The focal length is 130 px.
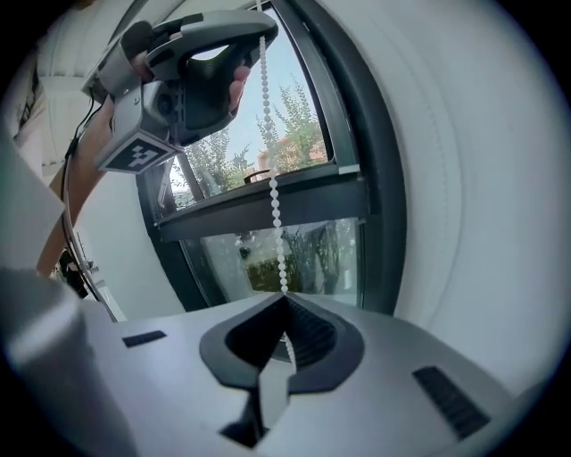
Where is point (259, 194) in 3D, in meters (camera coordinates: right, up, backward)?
(-0.052, 0.062, -0.255)

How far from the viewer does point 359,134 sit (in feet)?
0.545

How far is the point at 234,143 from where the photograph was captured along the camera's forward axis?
45.7 centimetres

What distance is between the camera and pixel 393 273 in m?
0.166

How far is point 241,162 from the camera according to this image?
48.3 cm

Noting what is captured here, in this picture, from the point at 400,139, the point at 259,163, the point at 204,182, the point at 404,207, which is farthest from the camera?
the point at 204,182

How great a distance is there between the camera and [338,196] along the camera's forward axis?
0.716 feet

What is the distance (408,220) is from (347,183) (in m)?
0.109

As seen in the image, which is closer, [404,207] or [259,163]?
[404,207]

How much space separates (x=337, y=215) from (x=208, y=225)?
1.034ft

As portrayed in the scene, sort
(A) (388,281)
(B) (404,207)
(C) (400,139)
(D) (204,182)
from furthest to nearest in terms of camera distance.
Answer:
(D) (204,182) → (A) (388,281) → (B) (404,207) → (C) (400,139)

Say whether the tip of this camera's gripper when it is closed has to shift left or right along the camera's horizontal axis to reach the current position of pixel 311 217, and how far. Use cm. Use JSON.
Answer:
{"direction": "right", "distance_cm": 5.4}

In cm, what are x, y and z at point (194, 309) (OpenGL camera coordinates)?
(-45.8, -41.6, -53.2)

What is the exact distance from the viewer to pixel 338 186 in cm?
21.4

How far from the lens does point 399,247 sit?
15.6cm

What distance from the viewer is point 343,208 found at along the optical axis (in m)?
0.221

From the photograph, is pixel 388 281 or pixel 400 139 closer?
pixel 400 139

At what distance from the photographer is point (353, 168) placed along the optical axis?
0.183m

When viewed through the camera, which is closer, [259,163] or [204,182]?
[259,163]

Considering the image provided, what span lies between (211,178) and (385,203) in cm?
64.9

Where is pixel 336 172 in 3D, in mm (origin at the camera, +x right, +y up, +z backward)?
(79, 82, -194)

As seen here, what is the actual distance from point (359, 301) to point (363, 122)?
0.441 meters

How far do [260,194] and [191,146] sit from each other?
59.1cm

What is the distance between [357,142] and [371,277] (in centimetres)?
24.9

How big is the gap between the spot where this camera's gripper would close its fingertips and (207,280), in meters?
0.682

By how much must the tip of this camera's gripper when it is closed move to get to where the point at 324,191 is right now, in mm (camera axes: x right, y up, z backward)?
(73, 112, -116)

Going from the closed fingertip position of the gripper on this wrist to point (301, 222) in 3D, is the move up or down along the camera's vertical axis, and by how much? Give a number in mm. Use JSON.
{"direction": "up", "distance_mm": 59}
